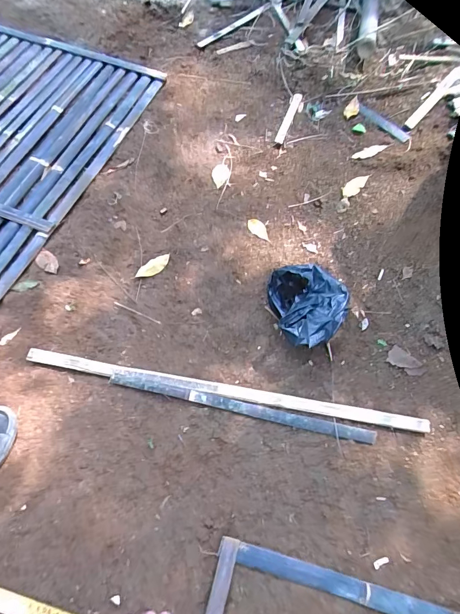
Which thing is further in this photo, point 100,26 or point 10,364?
point 100,26

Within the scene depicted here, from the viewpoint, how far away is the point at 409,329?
0.889m

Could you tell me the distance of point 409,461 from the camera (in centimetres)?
78.1

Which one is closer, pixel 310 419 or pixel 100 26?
pixel 310 419

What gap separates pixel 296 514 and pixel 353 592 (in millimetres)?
156

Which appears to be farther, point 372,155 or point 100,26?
point 100,26

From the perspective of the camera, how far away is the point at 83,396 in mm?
839

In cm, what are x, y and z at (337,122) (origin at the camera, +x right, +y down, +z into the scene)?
(34.3, -58.7, 117.3)

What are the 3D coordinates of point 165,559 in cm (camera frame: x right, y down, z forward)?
(-12.4, 48.6, 71.2)

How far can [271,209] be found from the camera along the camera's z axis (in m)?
1.051

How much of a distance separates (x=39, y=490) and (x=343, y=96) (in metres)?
1.404

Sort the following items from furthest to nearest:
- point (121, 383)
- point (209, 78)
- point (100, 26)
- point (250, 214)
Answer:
point (100, 26) → point (209, 78) → point (250, 214) → point (121, 383)

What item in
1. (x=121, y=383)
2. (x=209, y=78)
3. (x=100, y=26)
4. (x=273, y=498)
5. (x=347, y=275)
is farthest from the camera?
(x=100, y=26)

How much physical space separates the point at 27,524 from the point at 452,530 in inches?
33.21

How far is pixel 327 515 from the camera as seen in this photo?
0.739 meters

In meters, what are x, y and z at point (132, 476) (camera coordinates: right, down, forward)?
(-0.204, 0.355, 0.772)

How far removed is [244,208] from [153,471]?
0.712m

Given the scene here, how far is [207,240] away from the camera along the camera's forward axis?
3.316 ft

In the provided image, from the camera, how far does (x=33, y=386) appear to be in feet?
2.759

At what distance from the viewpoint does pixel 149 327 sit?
2.944 ft

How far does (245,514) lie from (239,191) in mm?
827

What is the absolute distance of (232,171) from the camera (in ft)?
3.648

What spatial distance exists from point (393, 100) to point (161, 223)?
838 millimetres
